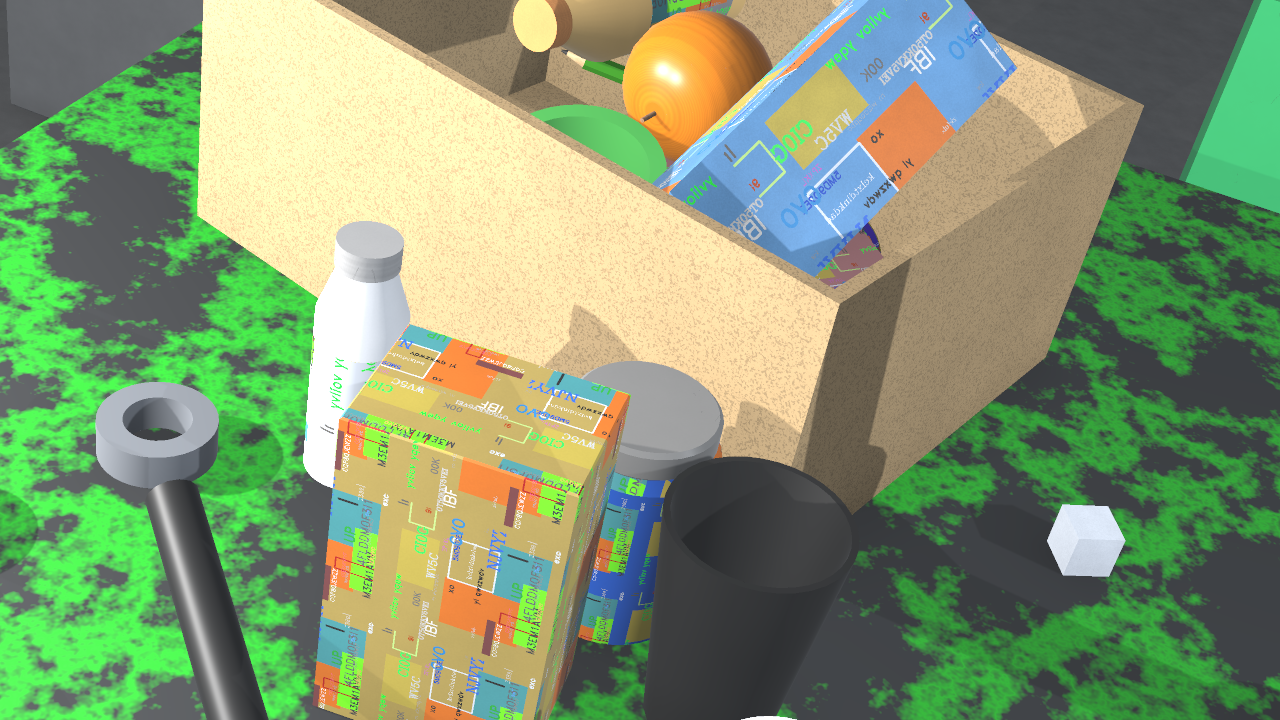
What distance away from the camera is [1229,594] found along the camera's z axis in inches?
34.79

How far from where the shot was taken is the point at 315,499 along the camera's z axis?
0.822 m

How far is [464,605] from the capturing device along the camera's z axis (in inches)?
26.18

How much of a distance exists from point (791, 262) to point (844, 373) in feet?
0.189

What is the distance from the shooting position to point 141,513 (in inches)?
31.27

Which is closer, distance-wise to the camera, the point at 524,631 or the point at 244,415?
the point at 524,631

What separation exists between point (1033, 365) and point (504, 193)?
0.360m

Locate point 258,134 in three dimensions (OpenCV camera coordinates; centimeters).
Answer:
(-20.3, -12.0, 92.7)

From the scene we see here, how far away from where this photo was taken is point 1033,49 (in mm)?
3422

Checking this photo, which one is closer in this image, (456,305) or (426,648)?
(426,648)

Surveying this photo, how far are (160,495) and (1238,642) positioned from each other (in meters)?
0.518

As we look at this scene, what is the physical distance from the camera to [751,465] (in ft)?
2.371

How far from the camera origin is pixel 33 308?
899mm

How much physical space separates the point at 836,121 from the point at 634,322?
0.432ft

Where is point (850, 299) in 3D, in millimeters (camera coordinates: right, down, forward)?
(88, -25, 729)

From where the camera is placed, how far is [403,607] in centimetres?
67.5

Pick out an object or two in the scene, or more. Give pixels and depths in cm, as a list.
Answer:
- block (1085, 540): 85.9 cm
